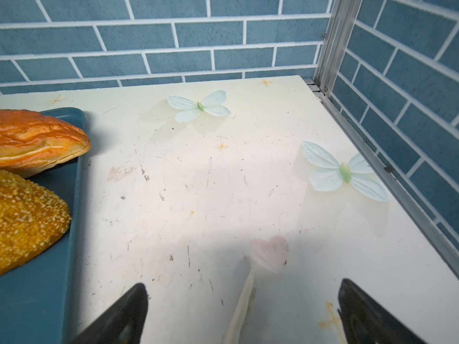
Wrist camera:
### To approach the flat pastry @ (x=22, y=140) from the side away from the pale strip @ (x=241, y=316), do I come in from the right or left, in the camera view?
left

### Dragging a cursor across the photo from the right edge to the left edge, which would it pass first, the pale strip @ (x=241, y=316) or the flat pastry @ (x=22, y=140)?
the pale strip

